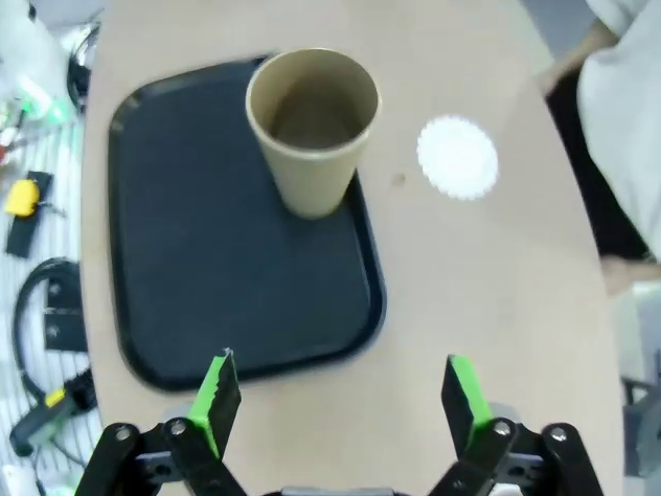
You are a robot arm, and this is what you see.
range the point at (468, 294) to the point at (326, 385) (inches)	6.6
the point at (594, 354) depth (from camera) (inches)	14.2
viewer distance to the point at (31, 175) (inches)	19.6
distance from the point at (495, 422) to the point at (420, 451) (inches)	11.3
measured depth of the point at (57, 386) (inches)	17.5
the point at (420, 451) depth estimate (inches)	12.9
